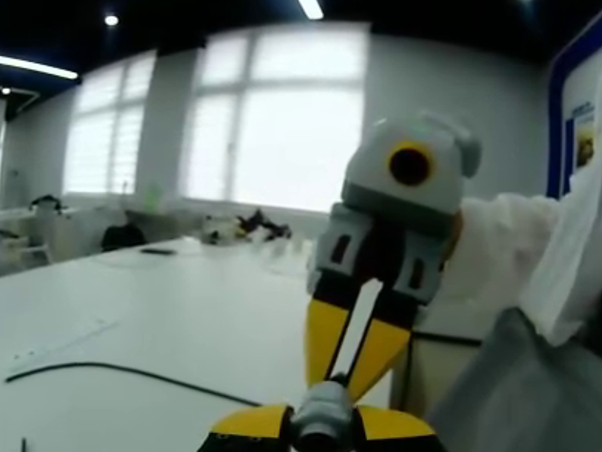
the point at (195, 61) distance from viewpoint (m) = 2.62
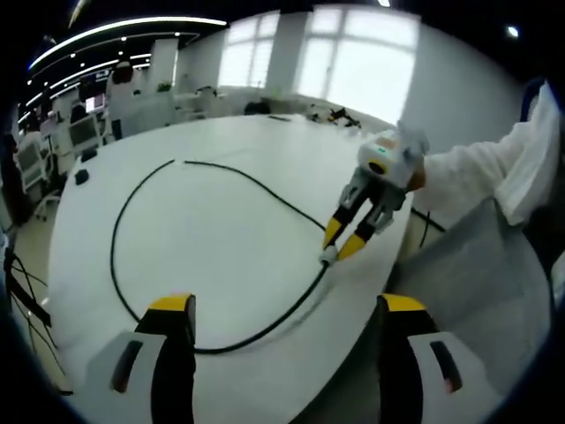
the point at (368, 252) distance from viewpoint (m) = 0.34
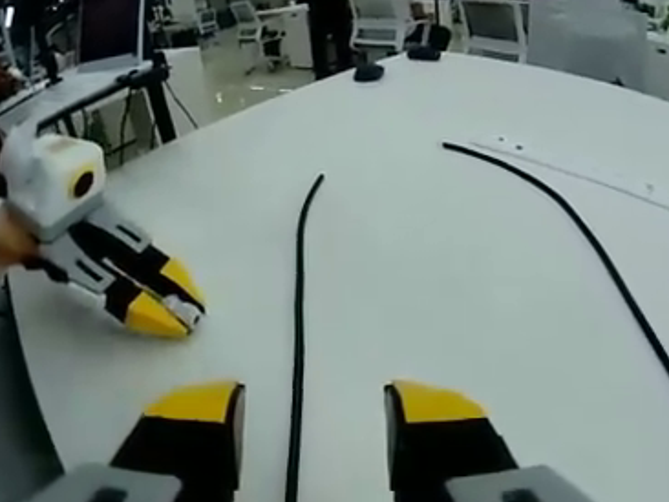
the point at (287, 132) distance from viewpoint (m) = 0.59
